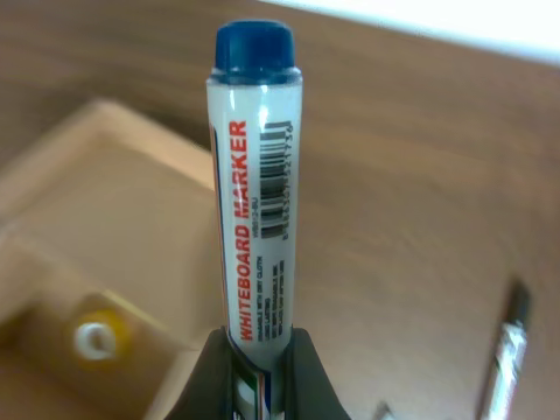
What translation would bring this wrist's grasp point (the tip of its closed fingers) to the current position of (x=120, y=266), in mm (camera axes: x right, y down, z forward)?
(-123, 11, 202)

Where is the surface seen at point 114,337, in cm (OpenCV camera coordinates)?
(-16.6, 12.9, 37.2)

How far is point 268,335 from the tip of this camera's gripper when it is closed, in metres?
0.02

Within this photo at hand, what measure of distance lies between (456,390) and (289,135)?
0.38 metres

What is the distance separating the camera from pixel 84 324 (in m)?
0.37

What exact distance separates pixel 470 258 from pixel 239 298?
35.0cm

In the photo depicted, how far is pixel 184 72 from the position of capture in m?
0.40

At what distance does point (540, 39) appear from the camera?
0.37 metres

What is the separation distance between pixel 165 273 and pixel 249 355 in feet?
0.78

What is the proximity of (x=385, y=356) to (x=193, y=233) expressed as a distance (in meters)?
0.21

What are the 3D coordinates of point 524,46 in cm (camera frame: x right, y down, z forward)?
(24.0, -16.1, 38.1)

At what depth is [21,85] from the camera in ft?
1.34

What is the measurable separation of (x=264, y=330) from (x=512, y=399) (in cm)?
38.1

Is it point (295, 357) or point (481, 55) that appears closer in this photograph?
point (295, 357)

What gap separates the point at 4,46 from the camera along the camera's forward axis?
41.6cm

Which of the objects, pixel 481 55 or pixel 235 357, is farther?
pixel 481 55

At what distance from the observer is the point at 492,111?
1.249 feet

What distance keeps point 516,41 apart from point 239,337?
429 millimetres

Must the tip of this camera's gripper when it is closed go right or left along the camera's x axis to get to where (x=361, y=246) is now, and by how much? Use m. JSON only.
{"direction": "right", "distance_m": 0.084}

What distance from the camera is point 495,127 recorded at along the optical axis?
379 mm

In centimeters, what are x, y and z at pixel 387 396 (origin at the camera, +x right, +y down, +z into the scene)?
(10.1, 17.5, 36.0)

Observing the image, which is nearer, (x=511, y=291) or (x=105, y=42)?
(x=511, y=291)

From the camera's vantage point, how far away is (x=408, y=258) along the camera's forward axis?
1.217 feet

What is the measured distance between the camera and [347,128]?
0.39 metres

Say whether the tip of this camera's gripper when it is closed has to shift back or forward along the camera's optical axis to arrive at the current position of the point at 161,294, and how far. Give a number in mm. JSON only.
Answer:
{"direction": "forward", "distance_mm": 197}

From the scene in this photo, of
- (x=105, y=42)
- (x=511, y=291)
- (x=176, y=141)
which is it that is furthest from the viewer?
(x=105, y=42)

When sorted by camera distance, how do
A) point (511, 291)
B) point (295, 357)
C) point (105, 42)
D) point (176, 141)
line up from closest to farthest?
point (295, 357) → point (176, 141) → point (511, 291) → point (105, 42)
